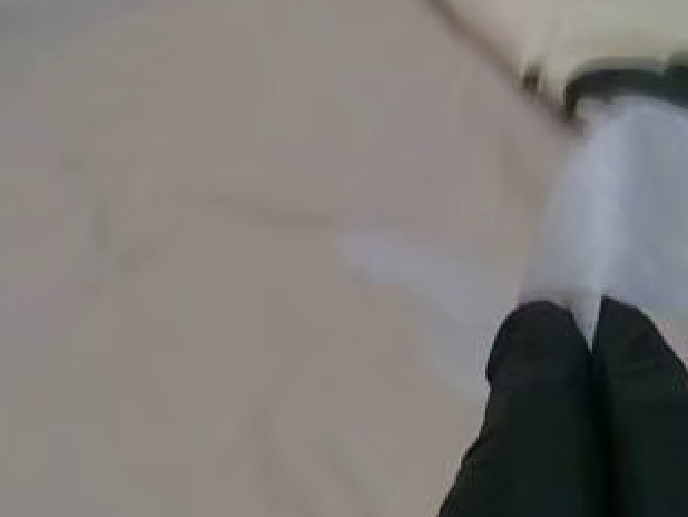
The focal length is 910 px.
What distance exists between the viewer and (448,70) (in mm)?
726

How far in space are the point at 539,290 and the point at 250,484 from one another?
0.415 meters

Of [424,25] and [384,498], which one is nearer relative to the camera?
[384,498]

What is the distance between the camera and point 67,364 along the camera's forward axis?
0.576 m

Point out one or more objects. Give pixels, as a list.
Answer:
- thin translucent wrapper [666, 212]

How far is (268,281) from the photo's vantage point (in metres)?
0.597

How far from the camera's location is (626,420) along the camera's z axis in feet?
0.243

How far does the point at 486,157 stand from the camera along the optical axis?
64.2 centimetres

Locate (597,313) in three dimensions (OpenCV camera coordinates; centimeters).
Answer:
(2.6, 0.6, 9.3)

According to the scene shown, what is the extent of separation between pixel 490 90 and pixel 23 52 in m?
0.439

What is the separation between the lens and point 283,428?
1.692ft

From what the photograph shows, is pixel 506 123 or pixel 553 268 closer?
pixel 553 268

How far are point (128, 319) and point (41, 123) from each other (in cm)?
27.7

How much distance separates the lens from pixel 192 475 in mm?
504

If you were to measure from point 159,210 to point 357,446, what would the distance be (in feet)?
0.849

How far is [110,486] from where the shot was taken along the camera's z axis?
0.506 meters

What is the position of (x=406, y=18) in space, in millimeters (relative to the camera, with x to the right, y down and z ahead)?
(54, -208, 790)

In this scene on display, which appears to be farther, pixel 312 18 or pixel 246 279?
pixel 312 18
